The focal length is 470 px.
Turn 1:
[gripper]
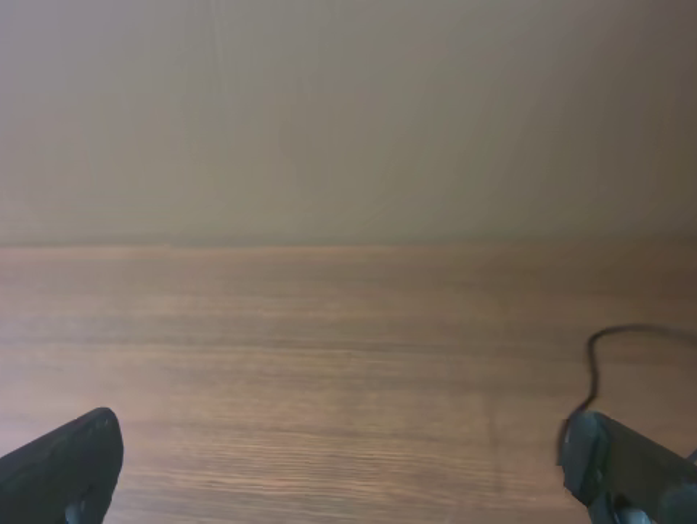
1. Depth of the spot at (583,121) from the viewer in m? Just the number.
0.569
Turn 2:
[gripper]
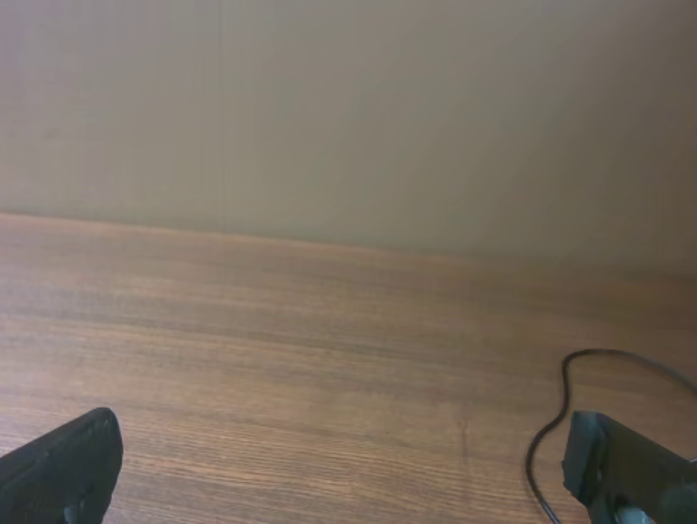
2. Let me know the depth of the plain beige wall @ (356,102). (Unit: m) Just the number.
0.583
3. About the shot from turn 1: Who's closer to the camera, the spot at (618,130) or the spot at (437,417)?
spot at (437,417)
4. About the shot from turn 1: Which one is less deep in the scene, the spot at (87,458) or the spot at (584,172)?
spot at (87,458)
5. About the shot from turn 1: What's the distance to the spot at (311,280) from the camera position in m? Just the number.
0.561
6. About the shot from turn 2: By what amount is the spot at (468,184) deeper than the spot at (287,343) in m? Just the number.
0.178
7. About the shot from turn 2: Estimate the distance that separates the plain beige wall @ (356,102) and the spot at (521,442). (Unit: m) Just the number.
0.422
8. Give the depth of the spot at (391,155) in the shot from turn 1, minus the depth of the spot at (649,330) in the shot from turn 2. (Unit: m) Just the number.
0.110
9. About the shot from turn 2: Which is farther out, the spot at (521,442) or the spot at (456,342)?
spot at (456,342)
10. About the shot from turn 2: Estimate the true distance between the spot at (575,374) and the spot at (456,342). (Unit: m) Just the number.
0.108
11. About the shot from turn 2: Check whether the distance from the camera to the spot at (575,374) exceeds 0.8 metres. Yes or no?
no
